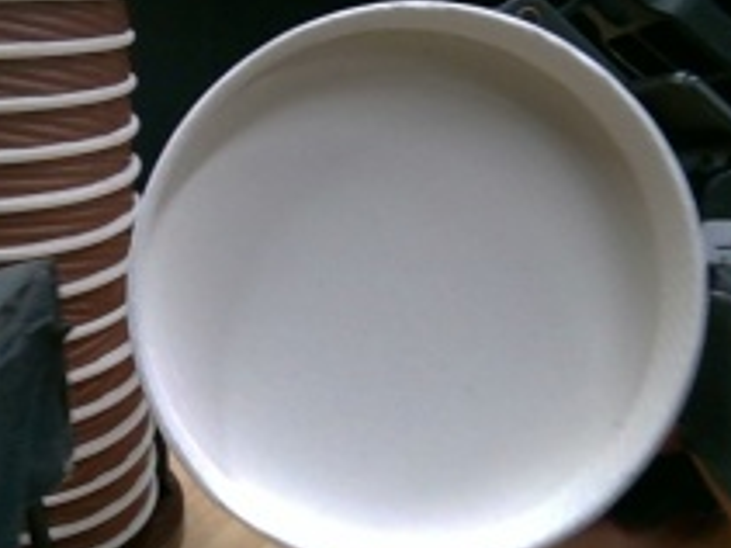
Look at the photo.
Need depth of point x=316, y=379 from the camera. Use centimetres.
9.8 centimetres

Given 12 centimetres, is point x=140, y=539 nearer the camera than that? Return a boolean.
false

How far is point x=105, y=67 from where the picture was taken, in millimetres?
211 millimetres

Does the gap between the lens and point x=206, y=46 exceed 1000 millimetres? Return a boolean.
true

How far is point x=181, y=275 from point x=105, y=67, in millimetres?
139 millimetres

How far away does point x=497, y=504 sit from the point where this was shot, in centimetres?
9.3 centimetres

